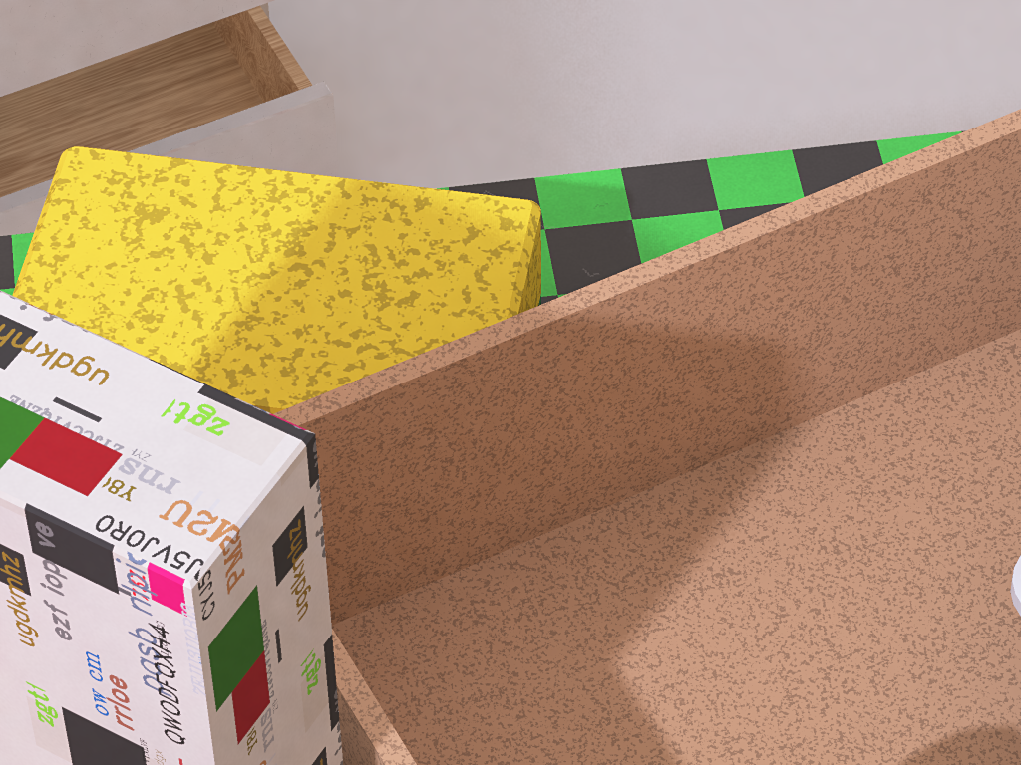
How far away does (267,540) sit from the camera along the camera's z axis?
0.60m

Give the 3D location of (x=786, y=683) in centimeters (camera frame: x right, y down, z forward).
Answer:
(6.0, 6.6, 77.6)

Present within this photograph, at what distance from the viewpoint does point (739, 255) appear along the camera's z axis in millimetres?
765

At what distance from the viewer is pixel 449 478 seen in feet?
2.53

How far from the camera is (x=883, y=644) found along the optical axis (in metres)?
0.78

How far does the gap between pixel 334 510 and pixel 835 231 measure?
0.12 metres

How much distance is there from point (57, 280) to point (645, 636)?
156 millimetres

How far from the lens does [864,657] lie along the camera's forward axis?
2.559 ft

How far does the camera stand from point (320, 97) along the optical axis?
1945 millimetres

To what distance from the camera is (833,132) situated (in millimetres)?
2050

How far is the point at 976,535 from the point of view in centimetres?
80.1

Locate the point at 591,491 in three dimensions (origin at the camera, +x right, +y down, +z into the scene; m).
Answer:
(0.018, 0.025, 0.800)

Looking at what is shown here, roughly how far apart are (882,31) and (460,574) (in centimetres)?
135.1

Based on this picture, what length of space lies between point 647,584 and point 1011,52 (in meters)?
1.34

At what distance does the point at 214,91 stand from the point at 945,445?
1.28m

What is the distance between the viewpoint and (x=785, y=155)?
0.88 meters

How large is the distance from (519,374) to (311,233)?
0.08 metres

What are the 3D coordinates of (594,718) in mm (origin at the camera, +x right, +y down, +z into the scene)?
(18, 73, 770)
